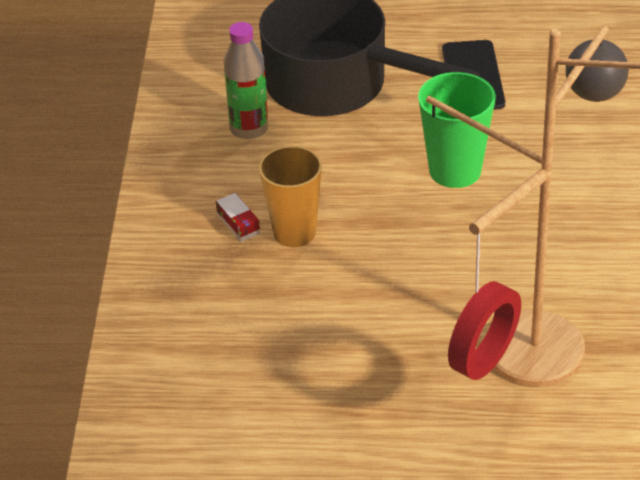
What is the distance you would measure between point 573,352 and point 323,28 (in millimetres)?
683

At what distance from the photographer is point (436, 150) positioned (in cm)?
204.6

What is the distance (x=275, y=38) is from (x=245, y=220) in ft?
1.174

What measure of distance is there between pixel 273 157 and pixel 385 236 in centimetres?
17.4

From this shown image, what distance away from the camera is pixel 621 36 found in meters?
2.564

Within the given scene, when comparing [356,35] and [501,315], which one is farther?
[356,35]

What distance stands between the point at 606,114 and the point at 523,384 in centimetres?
50.5

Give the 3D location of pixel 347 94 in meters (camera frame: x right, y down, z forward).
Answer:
(0.037, -0.194, 2.441)

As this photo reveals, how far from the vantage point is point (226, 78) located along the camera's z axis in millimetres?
2380

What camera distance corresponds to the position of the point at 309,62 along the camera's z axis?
2397mm

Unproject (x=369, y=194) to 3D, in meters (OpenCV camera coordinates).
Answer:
(0.063, -0.058, 2.343)

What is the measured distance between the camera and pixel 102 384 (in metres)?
2.122

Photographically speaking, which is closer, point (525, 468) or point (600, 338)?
point (525, 468)

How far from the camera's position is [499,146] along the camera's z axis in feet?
7.882

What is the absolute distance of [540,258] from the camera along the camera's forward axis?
2023 mm

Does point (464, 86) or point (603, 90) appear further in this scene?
point (464, 86)

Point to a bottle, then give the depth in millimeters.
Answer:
(245, 84), 2369 millimeters

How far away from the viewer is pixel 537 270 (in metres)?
2.037

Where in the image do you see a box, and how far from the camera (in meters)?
(238, 217), 2.284 meters
